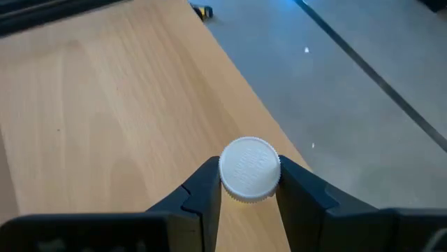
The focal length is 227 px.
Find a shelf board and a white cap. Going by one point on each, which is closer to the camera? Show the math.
Shelf board: pixel (104, 104), depth ≈ 19.2 cm
White cap: pixel (249, 169), depth ≈ 9.2 cm
Comparison: 9.2 < 19.2
Answer: white cap
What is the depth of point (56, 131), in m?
0.178
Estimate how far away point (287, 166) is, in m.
0.092
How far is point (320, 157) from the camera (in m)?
1.260
